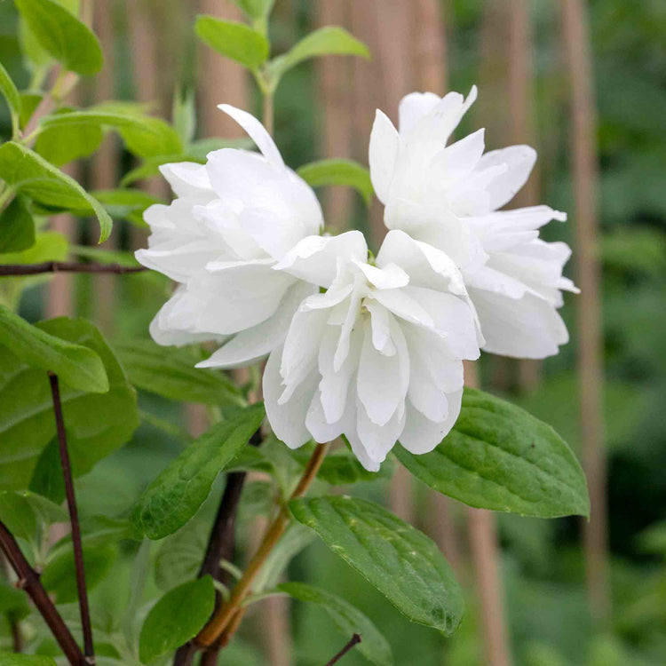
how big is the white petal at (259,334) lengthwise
2.9cm.

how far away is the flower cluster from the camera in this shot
26.8cm.

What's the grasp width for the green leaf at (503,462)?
2.2cm.

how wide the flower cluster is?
8.6cm.

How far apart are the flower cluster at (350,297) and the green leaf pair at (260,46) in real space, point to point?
10.5cm.

